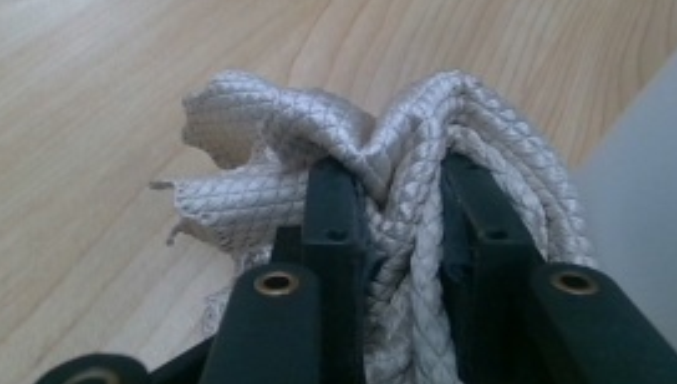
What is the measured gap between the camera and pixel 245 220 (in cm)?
10.7

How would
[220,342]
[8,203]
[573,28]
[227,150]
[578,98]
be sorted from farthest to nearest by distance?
1. [573,28]
2. [578,98]
3. [8,203]
4. [227,150]
5. [220,342]

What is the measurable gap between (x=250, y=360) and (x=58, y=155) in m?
0.135

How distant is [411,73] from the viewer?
20.2 centimetres

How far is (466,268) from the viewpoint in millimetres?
79

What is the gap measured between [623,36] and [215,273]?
19.7 cm

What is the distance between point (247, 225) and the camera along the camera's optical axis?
0.108 metres

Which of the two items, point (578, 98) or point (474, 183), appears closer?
point (474, 183)

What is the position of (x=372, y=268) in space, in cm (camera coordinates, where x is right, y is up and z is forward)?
(0.5, -1.2, 8.9)

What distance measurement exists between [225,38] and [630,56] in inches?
6.57

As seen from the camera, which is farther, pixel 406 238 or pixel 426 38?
pixel 426 38

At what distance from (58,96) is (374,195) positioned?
13.3 centimetres

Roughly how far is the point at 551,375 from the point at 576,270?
0.046 feet

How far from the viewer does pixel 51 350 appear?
0.137 metres

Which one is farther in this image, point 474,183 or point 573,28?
point 573,28

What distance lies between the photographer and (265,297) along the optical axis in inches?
2.69

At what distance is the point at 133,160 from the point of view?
16.8 centimetres

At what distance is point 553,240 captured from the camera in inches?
3.78

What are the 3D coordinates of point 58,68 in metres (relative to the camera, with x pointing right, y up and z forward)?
(-0.097, 0.043, 0.183)

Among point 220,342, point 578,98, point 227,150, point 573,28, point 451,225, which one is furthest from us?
point 573,28

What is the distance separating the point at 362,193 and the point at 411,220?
1.0 centimetres

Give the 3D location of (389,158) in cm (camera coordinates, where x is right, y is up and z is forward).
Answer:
(0.9, 0.6, 9.5)

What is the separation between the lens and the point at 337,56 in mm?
202
